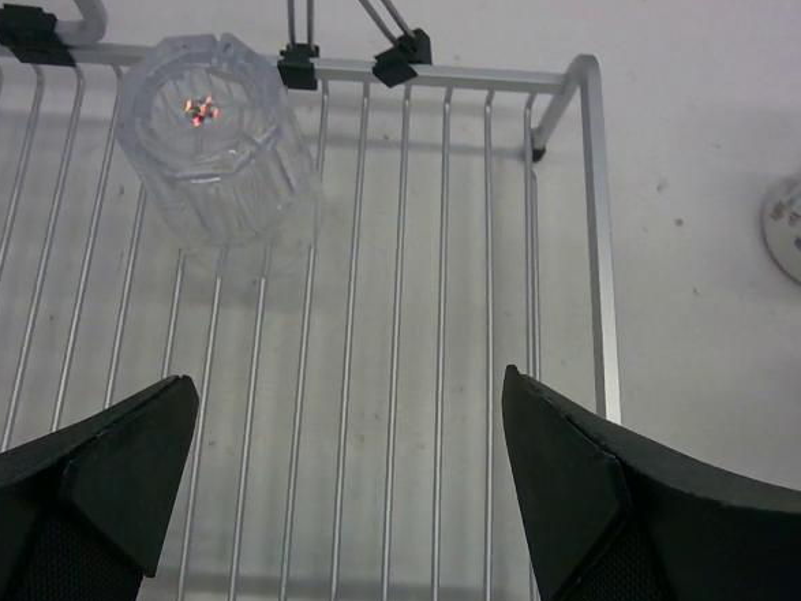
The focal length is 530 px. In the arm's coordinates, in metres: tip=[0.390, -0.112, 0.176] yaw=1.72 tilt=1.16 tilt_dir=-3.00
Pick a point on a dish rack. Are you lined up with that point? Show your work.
Dish rack: at (347, 448)
Going straight down, the gripper lands at: (347, 461)
Error right in the picture ≈ -0.001 m
Error up in the picture ≈ 0.007 m
Picture right, in the arm's axes = (cos(yaw), sin(yaw)) = (cos(1.72), sin(1.72)) = (-0.149, 0.989)
Picture up, in the arm's axes = (-sin(yaw), cos(yaw)) = (-0.989, -0.149)
Move = error right × picture right + error up × picture up = -0.001 × (-0.149, 0.989) + 0.007 × (-0.989, -0.149) = (-0.007, -0.002) m
Goal = tip + move = (0.390, -0.112) + (-0.007, -0.002) = (0.383, -0.114) m
Distance to move = √((-0.007)² + (-0.002)²) = 0.007 m
Lined up (within 0.02 m)? 0.007 < 0.02, so yes
